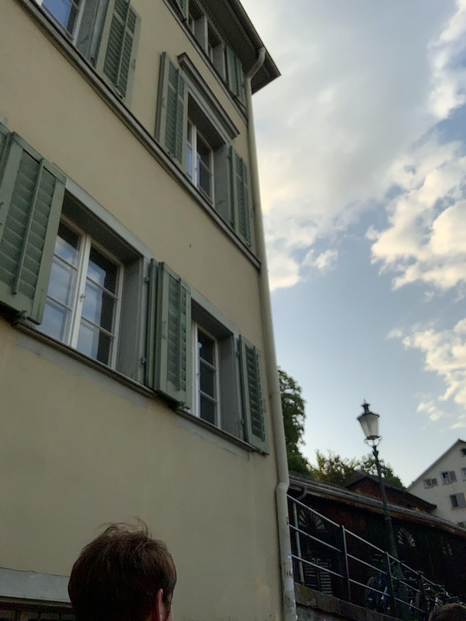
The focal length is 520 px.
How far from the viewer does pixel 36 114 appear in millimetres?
3746

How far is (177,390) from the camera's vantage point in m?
4.20

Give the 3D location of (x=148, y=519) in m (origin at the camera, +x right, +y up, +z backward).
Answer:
(-0.57, -1.40, -3.48)

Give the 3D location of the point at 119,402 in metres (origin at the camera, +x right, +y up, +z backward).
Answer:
(-0.79, -0.64, -3.58)

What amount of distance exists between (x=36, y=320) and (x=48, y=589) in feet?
4.66

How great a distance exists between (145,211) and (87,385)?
1.96m

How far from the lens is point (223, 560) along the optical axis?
415 centimetres

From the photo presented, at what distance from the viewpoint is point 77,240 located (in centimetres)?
418

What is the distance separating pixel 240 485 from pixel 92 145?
127 inches

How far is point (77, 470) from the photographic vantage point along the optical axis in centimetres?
306

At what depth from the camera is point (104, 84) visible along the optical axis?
15.5 feet

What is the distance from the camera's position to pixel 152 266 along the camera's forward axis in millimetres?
4434

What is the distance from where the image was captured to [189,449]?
422 cm

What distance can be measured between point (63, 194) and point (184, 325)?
1498 millimetres

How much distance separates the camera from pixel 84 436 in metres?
3.20

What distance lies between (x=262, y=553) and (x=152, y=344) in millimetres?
2377

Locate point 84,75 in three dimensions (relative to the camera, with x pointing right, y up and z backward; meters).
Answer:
(-1.28, 2.01, -4.51)

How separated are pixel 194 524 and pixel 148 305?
67.8 inches
